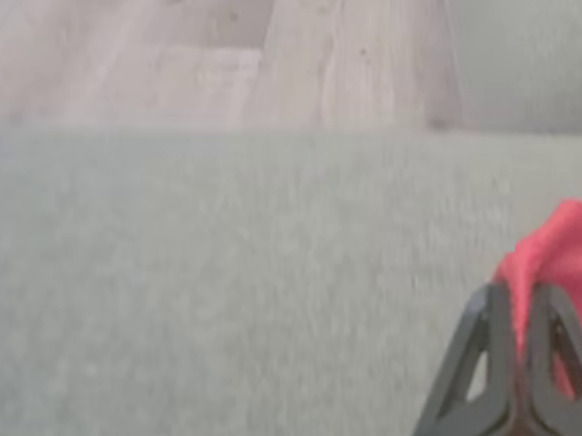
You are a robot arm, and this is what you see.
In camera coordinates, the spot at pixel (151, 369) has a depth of 19 cm.
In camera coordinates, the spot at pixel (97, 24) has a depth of 116 cm.
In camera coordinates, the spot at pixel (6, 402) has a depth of 18 cm.
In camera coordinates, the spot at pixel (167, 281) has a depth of 21 cm.
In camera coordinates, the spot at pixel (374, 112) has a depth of 97 cm.
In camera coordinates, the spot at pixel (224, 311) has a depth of 20 cm.
